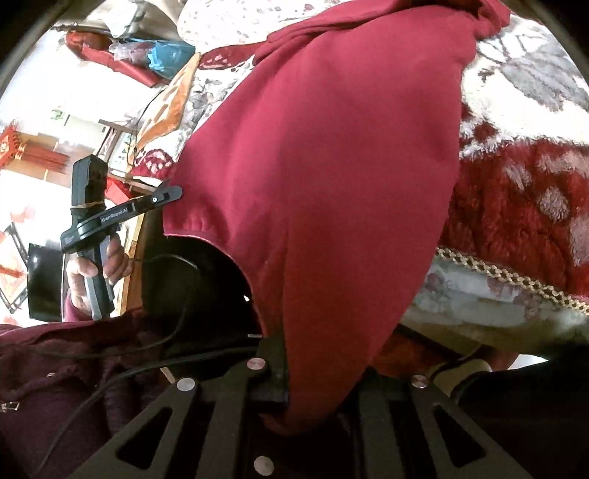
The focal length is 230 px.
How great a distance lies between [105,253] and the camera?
21.1cm

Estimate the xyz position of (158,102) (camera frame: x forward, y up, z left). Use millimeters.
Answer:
(525, 545, 476)

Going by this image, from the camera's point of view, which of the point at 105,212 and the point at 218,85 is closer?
the point at 105,212

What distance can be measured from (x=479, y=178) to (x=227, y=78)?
675 millimetres

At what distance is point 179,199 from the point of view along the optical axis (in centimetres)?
26.0

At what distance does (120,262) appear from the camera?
232 mm

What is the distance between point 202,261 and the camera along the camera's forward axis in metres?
0.30

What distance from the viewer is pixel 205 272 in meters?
0.30

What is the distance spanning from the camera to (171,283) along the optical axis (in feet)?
0.95

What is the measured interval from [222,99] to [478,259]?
46.2 centimetres

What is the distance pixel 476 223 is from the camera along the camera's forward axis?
0.10 m

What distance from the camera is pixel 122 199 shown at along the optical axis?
3.870 ft

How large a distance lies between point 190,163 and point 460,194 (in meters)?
0.30

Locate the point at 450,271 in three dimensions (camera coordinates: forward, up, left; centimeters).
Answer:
(11.9, -0.6, -9.6)

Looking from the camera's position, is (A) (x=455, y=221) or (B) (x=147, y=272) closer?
(A) (x=455, y=221)

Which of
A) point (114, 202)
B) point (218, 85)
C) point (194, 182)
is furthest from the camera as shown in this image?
point (114, 202)

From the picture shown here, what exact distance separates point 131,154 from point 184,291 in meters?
0.67

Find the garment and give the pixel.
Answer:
(331, 165)
